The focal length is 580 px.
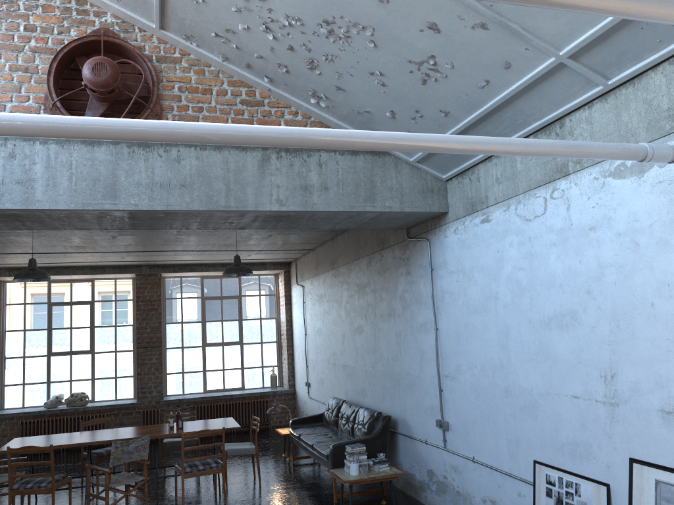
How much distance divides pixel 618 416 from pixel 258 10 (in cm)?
421

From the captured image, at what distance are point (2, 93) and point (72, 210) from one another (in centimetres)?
127

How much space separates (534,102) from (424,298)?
10.1ft

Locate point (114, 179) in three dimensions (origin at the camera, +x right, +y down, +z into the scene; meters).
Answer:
(-2.10, -0.69, 5.50)

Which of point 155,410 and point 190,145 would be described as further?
point 155,410

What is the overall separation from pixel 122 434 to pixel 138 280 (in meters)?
5.69

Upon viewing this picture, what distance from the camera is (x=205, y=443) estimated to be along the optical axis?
476 inches

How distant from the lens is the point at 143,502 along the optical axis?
795 centimetres

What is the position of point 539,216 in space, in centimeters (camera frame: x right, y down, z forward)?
(171, -31, 494)

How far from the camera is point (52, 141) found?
5.39 meters

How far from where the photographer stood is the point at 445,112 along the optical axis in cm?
523

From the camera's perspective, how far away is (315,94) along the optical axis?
19.2 feet

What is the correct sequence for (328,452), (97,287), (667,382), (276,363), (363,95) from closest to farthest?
(667,382) < (363,95) < (328,452) < (97,287) < (276,363)

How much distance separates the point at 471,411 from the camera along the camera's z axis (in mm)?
6072

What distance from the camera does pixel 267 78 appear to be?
5861 millimetres

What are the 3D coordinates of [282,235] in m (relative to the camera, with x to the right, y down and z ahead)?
(-0.97, -0.31, 10.29)

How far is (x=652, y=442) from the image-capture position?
151 inches

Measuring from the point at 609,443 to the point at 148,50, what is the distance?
17.8ft

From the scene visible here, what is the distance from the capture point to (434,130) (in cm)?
562

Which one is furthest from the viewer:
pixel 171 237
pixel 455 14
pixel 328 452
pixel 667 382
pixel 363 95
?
pixel 171 237

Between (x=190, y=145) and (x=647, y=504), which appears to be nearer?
(x=647, y=504)

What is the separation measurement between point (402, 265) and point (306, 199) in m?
2.21

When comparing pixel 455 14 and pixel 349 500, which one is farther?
pixel 349 500
